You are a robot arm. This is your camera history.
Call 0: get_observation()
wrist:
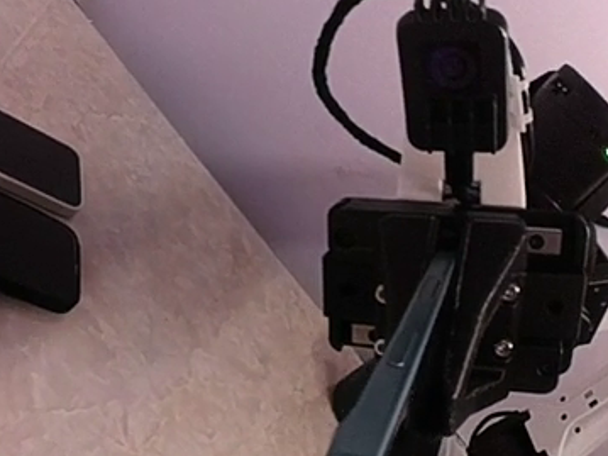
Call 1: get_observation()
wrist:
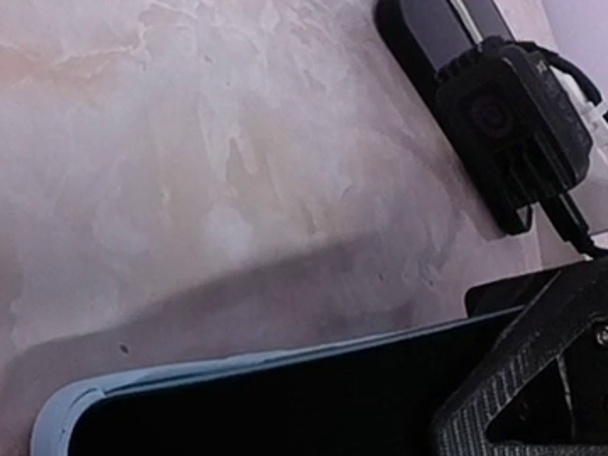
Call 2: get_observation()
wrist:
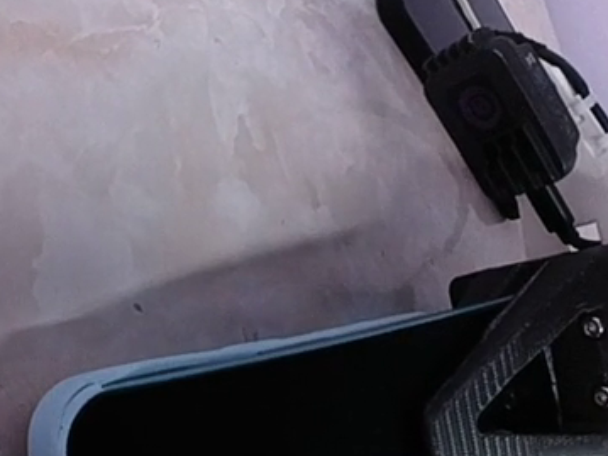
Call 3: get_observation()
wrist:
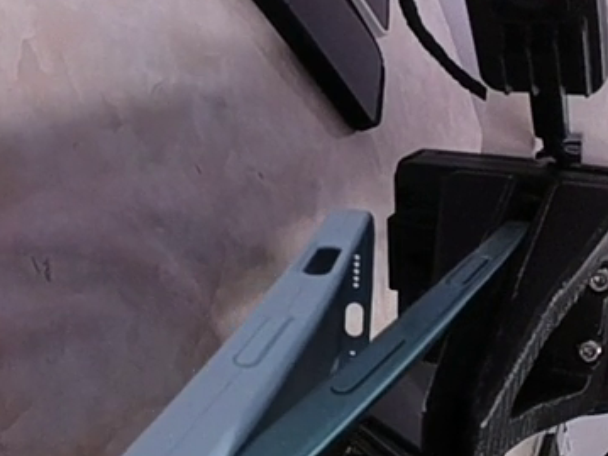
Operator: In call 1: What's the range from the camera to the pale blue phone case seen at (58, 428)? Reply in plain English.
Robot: Maybe 3.8 inches.
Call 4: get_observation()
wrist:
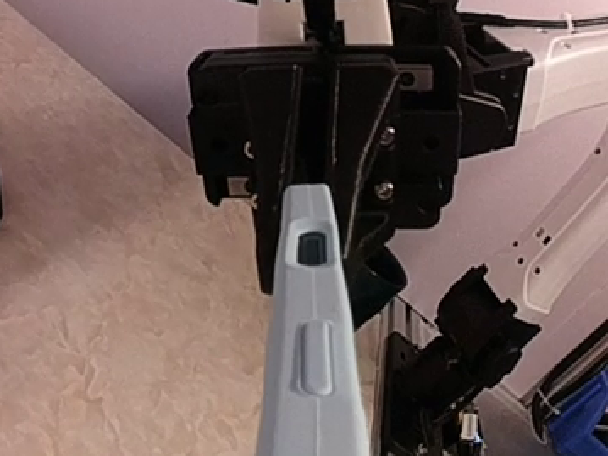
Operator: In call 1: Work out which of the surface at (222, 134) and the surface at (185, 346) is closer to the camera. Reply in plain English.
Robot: I'd say the surface at (185, 346).
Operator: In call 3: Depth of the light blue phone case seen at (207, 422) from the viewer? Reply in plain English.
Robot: Around 2.7 inches.
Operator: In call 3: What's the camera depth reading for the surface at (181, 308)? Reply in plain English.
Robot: It's about 7.0 inches away.
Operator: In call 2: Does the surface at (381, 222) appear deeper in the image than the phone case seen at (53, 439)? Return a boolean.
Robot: True
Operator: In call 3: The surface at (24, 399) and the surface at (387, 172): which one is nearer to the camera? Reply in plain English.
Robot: The closer one is the surface at (24, 399).
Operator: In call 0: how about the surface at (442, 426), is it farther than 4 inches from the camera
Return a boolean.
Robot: True
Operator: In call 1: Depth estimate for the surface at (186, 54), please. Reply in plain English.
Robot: Somewhere near 6.2 inches.
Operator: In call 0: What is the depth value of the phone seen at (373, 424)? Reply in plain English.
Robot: That's 3.6 inches.
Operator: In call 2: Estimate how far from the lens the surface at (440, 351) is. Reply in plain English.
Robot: Close to 5.7 inches.
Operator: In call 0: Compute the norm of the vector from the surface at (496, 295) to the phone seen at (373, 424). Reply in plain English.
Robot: Roughly 3.8 inches.
